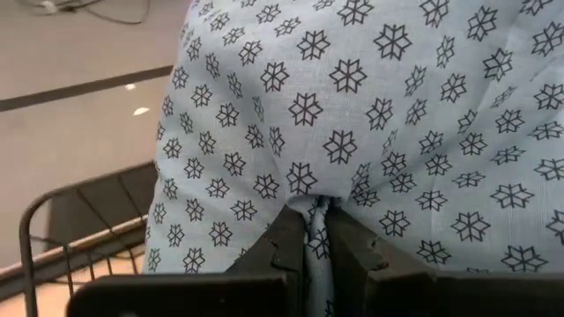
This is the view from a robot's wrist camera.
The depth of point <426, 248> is 9.1cm.
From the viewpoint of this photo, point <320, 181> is 8.5cm away.
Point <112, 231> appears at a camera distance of 28.5cm.
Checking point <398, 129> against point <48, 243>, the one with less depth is point <398, 129>.
